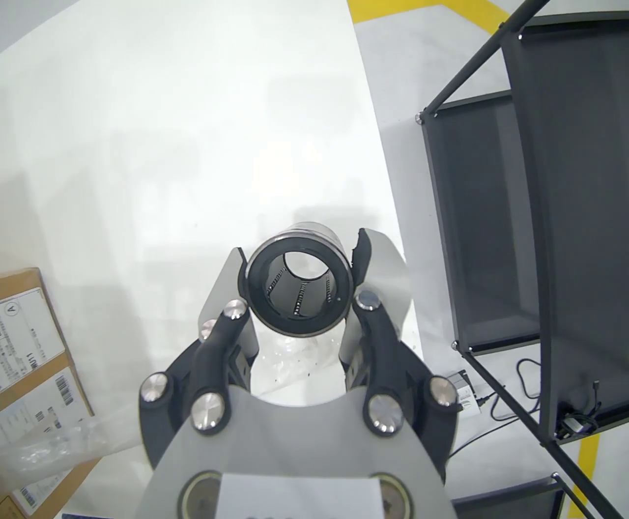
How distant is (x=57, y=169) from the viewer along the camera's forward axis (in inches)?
7.95

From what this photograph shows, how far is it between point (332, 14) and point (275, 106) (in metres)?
0.081

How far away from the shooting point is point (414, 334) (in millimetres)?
213

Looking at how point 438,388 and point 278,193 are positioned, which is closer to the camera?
point 438,388

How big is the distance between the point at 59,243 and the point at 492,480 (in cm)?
158.2

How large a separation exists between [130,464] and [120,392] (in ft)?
0.376

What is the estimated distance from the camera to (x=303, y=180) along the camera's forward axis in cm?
19.0

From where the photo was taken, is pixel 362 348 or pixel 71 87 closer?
pixel 362 348

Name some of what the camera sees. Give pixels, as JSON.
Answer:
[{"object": "bearing", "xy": [300, 294]}]

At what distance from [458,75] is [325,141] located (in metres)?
0.554

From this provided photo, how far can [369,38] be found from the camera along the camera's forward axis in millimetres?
751

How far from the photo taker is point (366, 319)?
0.270 feet

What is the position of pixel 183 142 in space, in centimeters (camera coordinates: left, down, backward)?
(10.4, -9.1, -19.0)

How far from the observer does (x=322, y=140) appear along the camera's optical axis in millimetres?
183

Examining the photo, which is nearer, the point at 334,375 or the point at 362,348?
the point at 362,348

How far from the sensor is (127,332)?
22.8cm

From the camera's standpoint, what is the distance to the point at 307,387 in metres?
0.226

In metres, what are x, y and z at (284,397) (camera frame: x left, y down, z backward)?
(0.024, 0.147, -0.230)
